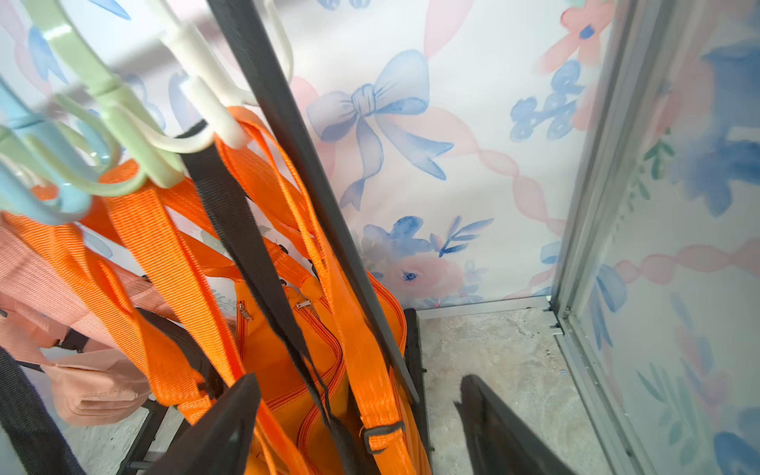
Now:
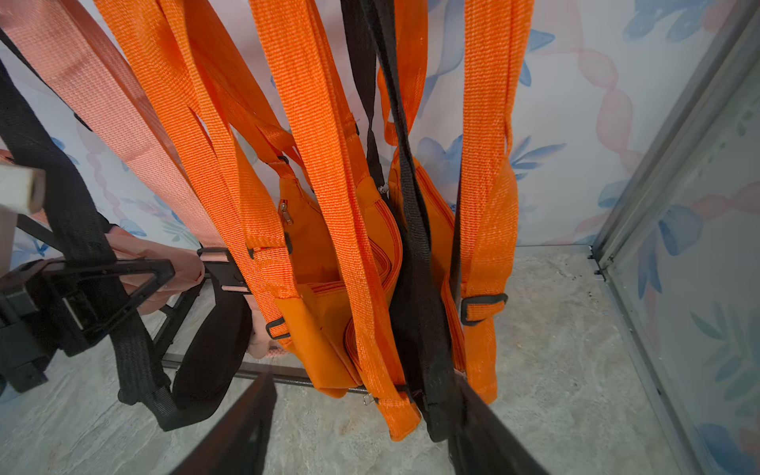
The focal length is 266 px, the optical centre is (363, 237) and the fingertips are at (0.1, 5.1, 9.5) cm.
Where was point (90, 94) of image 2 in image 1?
[32, 283]
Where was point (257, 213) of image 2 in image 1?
[166, 380]
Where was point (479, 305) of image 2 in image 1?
[378, 436]
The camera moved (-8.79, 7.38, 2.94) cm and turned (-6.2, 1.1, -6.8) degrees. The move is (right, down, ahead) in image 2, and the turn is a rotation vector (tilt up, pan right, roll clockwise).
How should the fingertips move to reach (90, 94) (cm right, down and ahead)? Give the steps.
Match in image 1: (32, 283)
Lens distortion: small, but non-square pixels can throw off triangulation
Depth by eye ≈ 18.7 cm
Right of the camera ≈ -19.2 cm
Down from the camera ≈ -9.4 cm
Offset = (right, down, depth) - fingertips = (-19.2, -9.4, 18.7) - (0.1, 5.1, 9.5) = (-19.3, -14.5, 9.2) cm
Would the fingertips close on that exact spot? no
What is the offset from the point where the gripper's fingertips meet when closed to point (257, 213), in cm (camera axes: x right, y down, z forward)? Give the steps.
Match in image 1: (166, 380)
Lens distortion: small, but non-square pixels can throw off triangulation
Depth by eye ≈ 17.4 cm
Right of the camera = (x - centre x) * depth / focal length = (257 - 363) * 17.4 / 266 = -6.9 cm
Down from the camera = (y - centre y) * depth / focal length = (213 - 237) * 17.4 / 266 = -1.6 cm
Offset = (right, down, depth) - fingertips = (-6.9, -1.6, 17.4) - (0.1, 5.1, 9.5) = (-7.0, -6.7, 7.9) cm
Would the fingertips close on that exact spot? no
